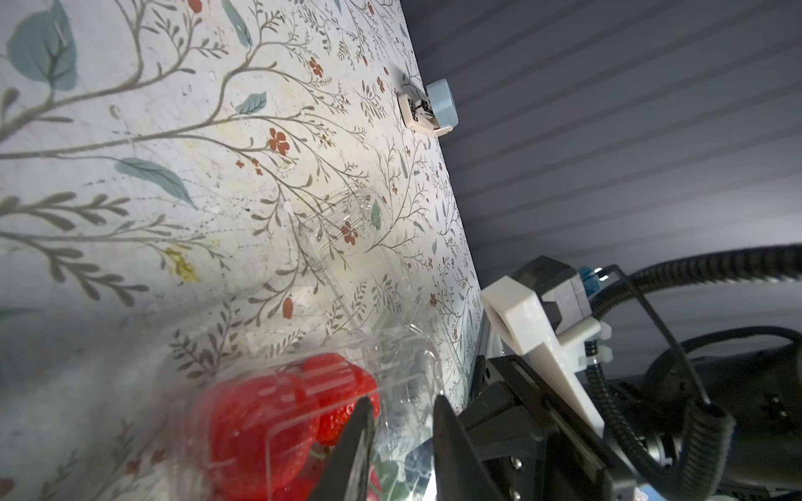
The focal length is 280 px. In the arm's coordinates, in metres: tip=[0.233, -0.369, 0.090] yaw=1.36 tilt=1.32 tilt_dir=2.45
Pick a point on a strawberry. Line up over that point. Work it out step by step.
Strawberry: pixel (338, 381)
Where the gripper would land: (319, 413)
Error right in the picture: about 0.012 m
Error up in the picture: about 0.013 m
Picture right, in the arm's axes = (cos(yaw), sin(yaw)) = (cos(1.36), sin(1.36)) = (0.209, 0.978)
Picture up, in the arm's axes = (-sin(yaw), cos(yaw)) = (-0.978, 0.209)
Move = error right * picture right + error up * picture up = 0.012 * (0.209, 0.978) + 0.013 * (-0.978, 0.209) = (-0.010, 0.014) m
Target = tip + move = (0.233, -0.369) + (-0.010, 0.014) = (0.223, -0.355) m
Length of the move = sqrt((-0.010)^2 + 0.014^2) = 0.017 m
Lined up before moving (within 0.02 m)? 0.017 < 0.02, so yes
